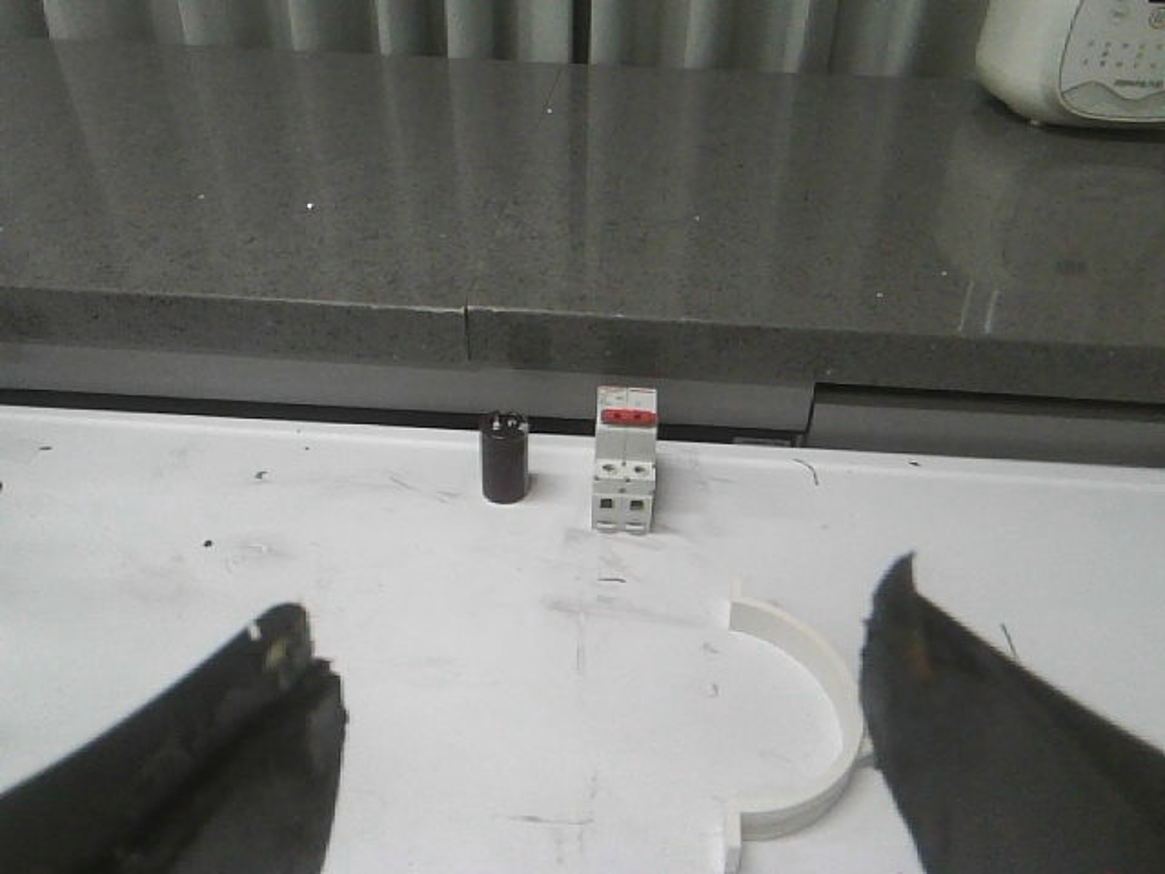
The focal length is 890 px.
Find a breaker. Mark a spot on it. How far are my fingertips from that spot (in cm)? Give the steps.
Where the fingertips would meet: pixel (599, 662), depth ≈ 11.7 cm
Breaker: pixel (621, 487), depth ≈ 51.3 cm
Ahead = object depth - fingertip depth = 51.3 - 11.7 = 39.6 cm
Right of the fingertips ≈ 2.3 cm
Down from the fingertips ≈ 0.9 cm
Total distance = sqrt(ahead^2 + right^2 + down^2) = sqrt(39.6^2 + 2.3^2 + 0.9^2) = 39.7 cm
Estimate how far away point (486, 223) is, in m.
0.67
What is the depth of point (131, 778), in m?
0.07
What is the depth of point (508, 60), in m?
1.07
